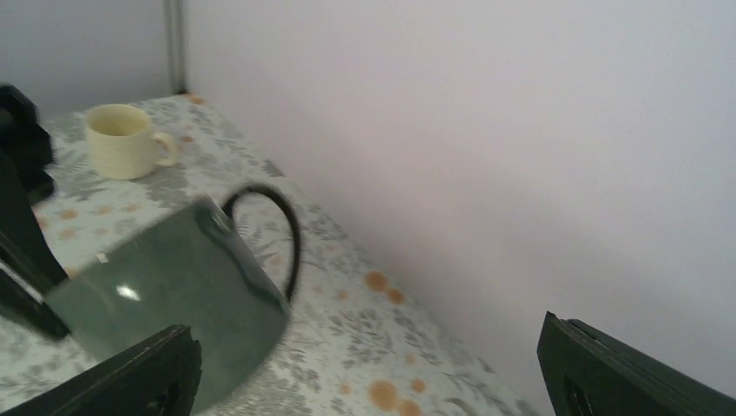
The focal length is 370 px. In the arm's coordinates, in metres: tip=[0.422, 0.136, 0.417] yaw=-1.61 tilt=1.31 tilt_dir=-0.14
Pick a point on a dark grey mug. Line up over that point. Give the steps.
Dark grey mug: at (182, 276)
Spot straight below the gripper: below the image
Offset right in the image: about -0.067 m
Offset up in the image: about 0.053 m
Image right, in the arm's axes = (cos(yaw), sin(yaw)) = (cos(-1.61), sin(-1.61)) = (-0.039, -0.999)
Image up, in the arm's axes = (-sin(yaw), cos(yaw)) = (0.999, -0.039)
Move = offset right * image right + offset up * image up = -0.067 * (-0.039, -0.999) + 0.053 * (0.999, -0.039) = (0.056, 0.065) m
Goal = tip + move = (0.422, 0.136) + (0.056, 0.065) = (0.478, 0.201) m
Length of the move = sqrt(0.056^2 + 0.065^2) = 0.086 m
Lined up before moving (within 0.02 m)? 0.086 >= 0.02, so no
